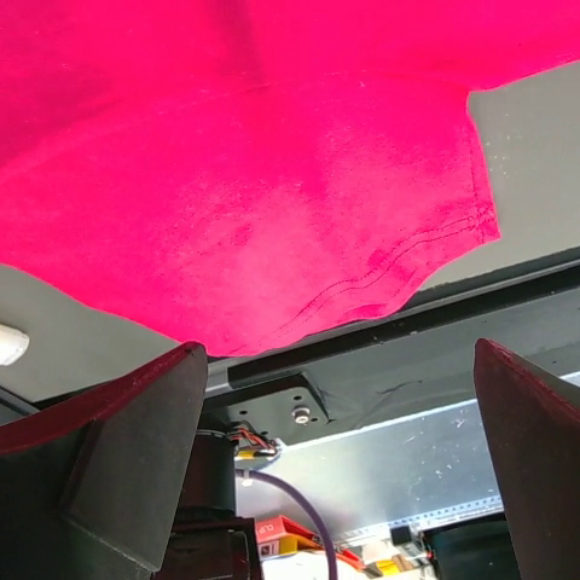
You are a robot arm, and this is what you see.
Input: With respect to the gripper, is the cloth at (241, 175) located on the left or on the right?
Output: left
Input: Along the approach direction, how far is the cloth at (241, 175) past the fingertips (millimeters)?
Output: 74
